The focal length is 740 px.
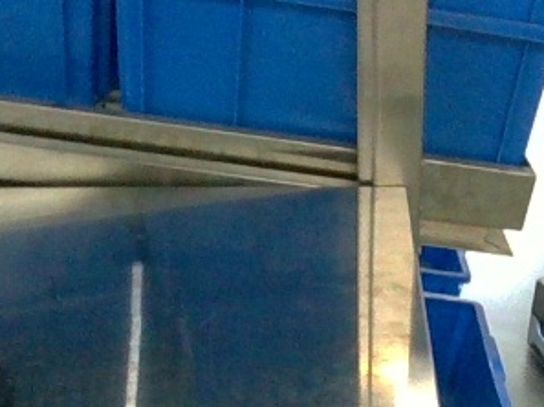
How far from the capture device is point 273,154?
807 mm

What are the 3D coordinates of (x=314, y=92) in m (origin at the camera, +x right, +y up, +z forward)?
(0.047, 0.117, 0.813)

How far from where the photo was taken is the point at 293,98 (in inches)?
32.27

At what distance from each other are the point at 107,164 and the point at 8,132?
11.2 centimetres

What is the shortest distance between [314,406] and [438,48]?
1.541 feet

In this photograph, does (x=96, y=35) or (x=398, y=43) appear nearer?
(x=398, y=43)

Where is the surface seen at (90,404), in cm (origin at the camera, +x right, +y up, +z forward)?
(-11.1, -12.3, 45.1)

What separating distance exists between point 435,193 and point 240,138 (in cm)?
21.9

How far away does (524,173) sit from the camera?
2.591ft

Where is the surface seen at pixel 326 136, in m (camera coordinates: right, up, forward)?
(0.062, 0.072, 0.829)

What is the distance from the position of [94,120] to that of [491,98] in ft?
1.39

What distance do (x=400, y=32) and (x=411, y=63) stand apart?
30 mm

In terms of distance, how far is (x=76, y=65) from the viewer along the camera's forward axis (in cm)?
88.8

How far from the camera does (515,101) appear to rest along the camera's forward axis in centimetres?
78.9

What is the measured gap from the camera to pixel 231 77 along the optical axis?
0.82 meters

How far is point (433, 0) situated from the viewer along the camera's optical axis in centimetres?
76.2

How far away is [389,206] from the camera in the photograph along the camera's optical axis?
0.71 m

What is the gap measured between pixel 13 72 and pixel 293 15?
33.8cm

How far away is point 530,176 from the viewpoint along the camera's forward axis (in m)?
0.79
